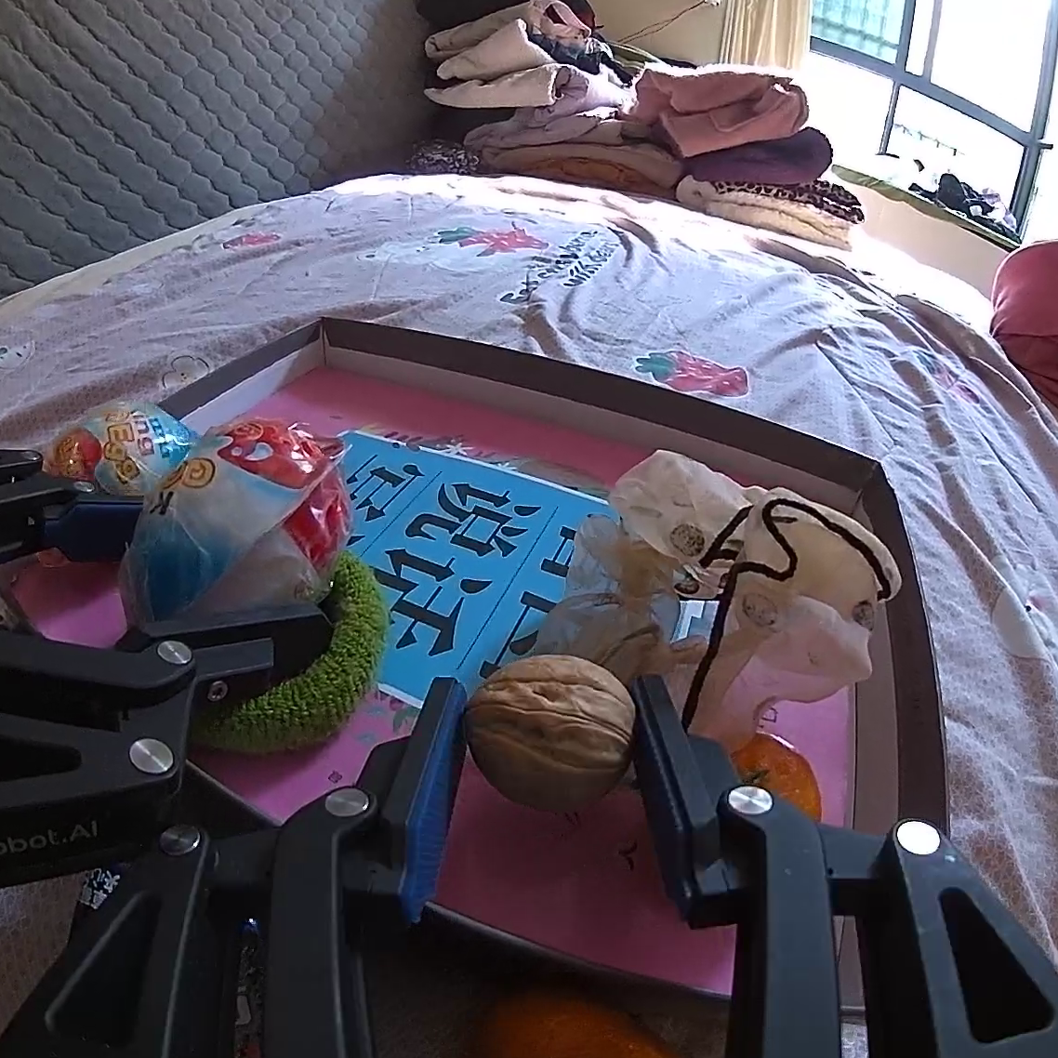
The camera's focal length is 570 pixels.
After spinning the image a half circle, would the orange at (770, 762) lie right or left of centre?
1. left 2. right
1. left

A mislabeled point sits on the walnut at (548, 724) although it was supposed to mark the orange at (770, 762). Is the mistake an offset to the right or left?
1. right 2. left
2. left

